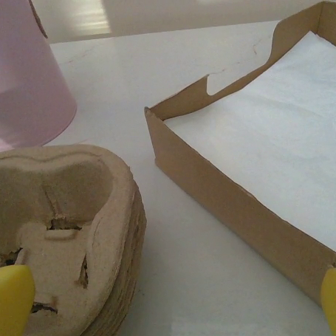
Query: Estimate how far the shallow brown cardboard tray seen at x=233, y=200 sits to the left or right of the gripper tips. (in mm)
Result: From here, 31 mm to the right.
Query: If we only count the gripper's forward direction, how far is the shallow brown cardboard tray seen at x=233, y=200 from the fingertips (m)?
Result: 0.065 m ahead.
